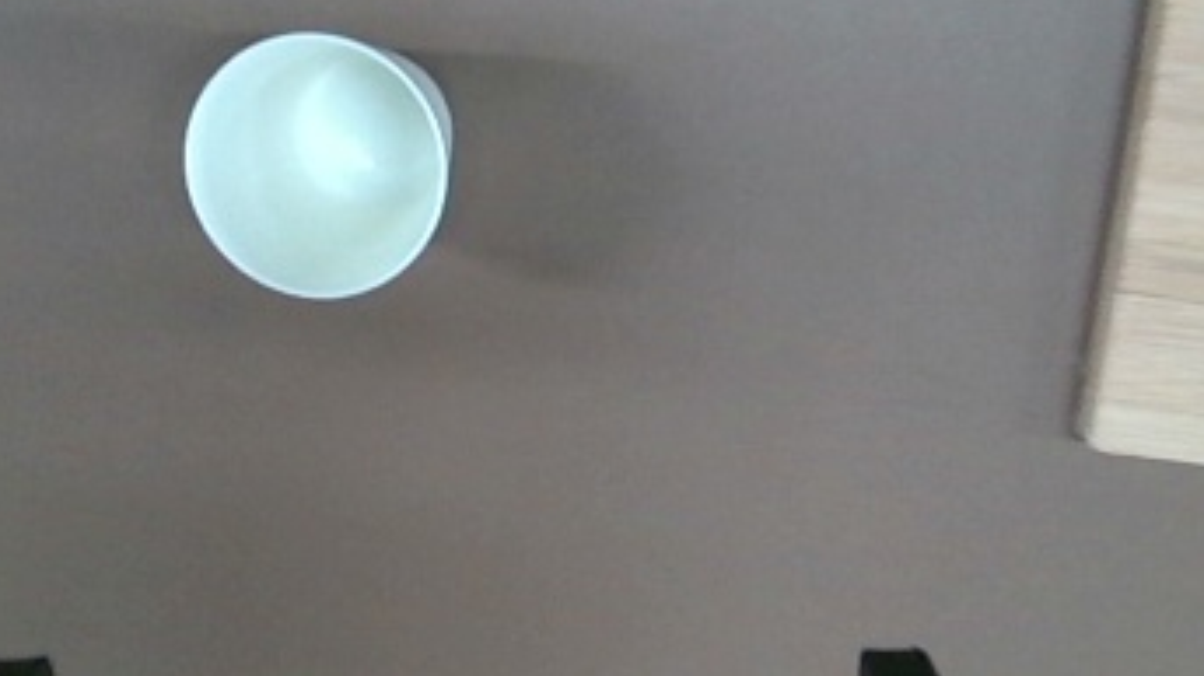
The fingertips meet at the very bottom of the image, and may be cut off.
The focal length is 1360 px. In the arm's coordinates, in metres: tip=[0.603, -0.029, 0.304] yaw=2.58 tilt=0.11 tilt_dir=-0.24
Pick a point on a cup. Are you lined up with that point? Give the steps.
Cup: at (316, 155)
Spot straight below the gripper: (597, 224)
Error right in the image ≈ -0.093 m
Error up in the image ≈ 0.025 m
Image right, in the arm's axes = (cos(yaw), sin(yaw)) = (cos(2.58), sin(2.58)) = (-0.846, 0.533)
Image up, in the arm's axes = (-sin(yaw), cos(yaw)) = (-0.533, -0.846)
Move = error right · image right + error up · image up = -0.093 · (-0.846, 0.533) + 0.025 · (-0.533, -0.846) = (0.065, -0.071) m
New position = tip + move = (0.603, -0.029) + (0.065, -0.071) = (0.668, -0.100) m
Length of the move = √(0.065² + (-0.071)²) = 0.096 m
Lined up (within 0.02 m)? 0.096 ≥ 0.02, so no
